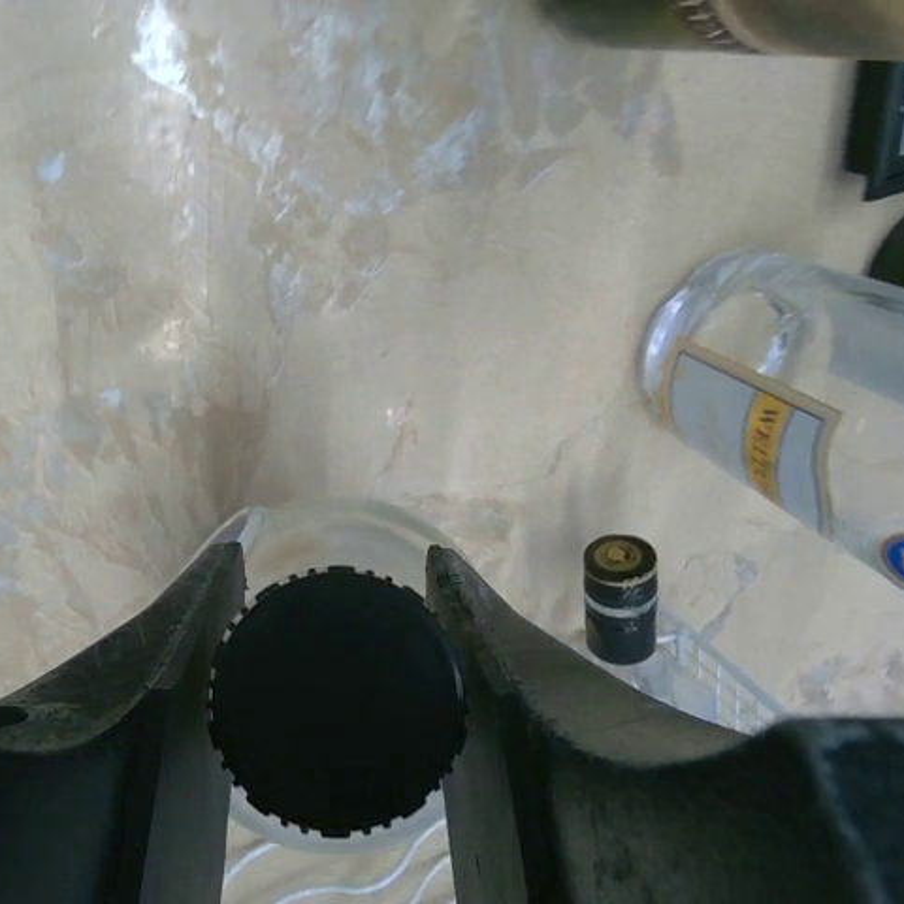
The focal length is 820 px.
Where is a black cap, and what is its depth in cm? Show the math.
Position in the image: (620, 556)
Edges: (620, 535), (620, 663)
Span in the image = 663 − 535 = 128 px
Real span ≈ 5.4 cm
Distance = focal length × real span ÷ span in the image = 820 × 5.4 ÷ 128 = 34.6 cm
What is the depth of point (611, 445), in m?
0.367
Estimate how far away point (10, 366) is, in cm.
26.4
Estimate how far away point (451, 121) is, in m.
0.277
